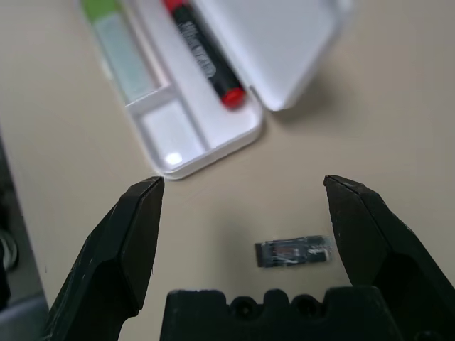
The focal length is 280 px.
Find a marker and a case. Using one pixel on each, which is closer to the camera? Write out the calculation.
Marker: pixel (218, 74), depth: about 20.1 cm
Case: pixel (274, 42), depth: about 17.0 cm
Compare the depths: 17.0 < 20.1
Closer to the camera: case
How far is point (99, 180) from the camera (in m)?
0.20
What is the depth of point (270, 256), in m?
0.17
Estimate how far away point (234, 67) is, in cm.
20.6
